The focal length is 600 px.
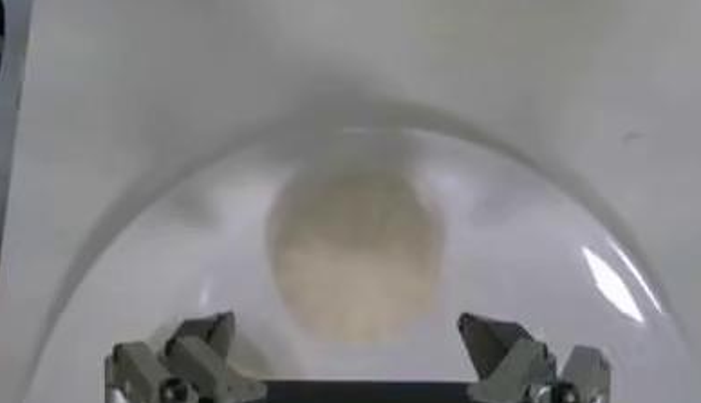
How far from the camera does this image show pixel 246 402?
149 millimetres

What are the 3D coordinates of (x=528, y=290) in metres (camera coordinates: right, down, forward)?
(0.089, 0.044, 0.305)

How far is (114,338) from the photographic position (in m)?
0.27

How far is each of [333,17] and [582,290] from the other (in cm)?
19.3

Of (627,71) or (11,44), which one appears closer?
(627,71)

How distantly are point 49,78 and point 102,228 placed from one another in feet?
0.28

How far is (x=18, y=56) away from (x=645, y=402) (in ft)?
2.77

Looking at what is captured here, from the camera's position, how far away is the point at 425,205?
11.89 inches

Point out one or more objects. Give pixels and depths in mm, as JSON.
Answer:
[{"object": "plate", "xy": [154, 266], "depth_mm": 278}]

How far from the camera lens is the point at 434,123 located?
32.3cm

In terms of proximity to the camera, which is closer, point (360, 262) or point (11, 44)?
point (360, 262)

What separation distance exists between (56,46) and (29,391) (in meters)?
0.17

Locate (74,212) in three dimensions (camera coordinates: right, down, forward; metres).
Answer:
(-0.140, 0.006, 0.297)

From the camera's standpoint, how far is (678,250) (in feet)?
1.07

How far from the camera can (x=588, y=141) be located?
0.33 meters

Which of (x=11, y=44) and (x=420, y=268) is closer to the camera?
(x=420, y=268)

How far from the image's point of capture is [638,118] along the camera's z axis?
0.34 m

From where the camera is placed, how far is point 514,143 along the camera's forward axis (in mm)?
326
